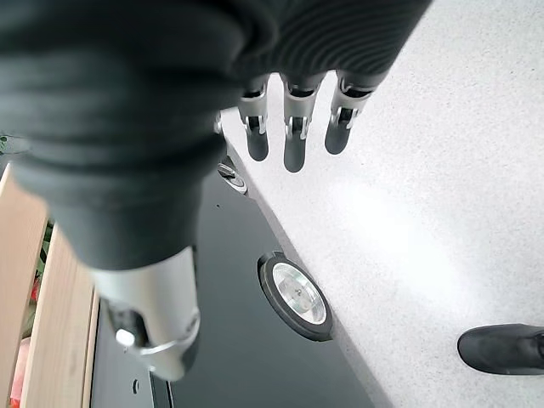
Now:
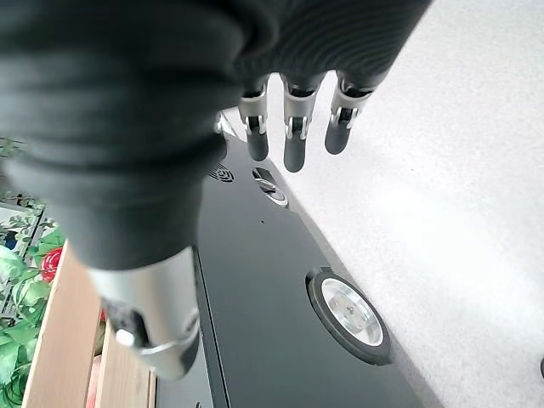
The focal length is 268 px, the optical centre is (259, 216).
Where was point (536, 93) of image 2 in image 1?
[473, 100]
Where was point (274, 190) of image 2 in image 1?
[233, 176]
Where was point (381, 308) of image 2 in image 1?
[326, 291]
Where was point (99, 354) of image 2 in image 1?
[28, 335]
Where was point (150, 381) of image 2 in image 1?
[86, 362]
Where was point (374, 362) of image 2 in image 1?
[316, 339]
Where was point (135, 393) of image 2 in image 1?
[71, 374]
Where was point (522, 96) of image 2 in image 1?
[460, 102]
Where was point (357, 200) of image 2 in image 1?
[312, 189]
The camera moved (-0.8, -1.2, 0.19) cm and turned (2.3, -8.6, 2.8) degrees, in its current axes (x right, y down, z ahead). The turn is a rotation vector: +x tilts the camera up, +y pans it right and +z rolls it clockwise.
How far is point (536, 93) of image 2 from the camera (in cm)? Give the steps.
In image 1: (473, 100)
Lens distortion: small
Without the rotation = (473, 100) rotated by (-2.3, 8.6, -2.8) degrees = (536, 84)
Shift in y = 84 - 93 = -9 px, too small to triangulate
Depth ~ 50.2 cm
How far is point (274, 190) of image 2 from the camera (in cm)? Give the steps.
In image 1: (233, 176)
Lens distortion: small
Without the rotation = (233, 176) rotated by (-2.3, 8.6, -2.8) degrees = (272, 187)
Shift in y = 187 - 190 = -3 px, too small to triangulate
Depth ~ 93.8 cm
